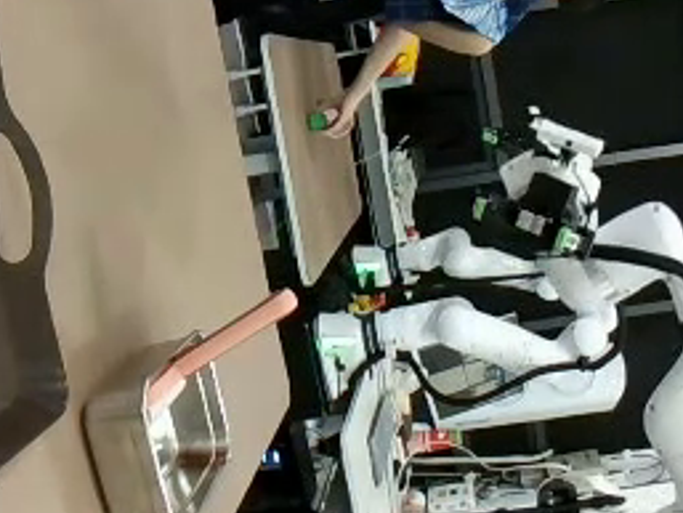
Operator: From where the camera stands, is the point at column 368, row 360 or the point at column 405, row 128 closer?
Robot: the point at column 368, row 360
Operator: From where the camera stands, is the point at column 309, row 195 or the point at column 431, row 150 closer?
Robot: the point at column 309, row 195
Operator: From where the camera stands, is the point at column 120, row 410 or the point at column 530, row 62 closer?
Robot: the point at column 120, row 410
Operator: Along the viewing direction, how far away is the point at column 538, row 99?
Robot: 4.8 m
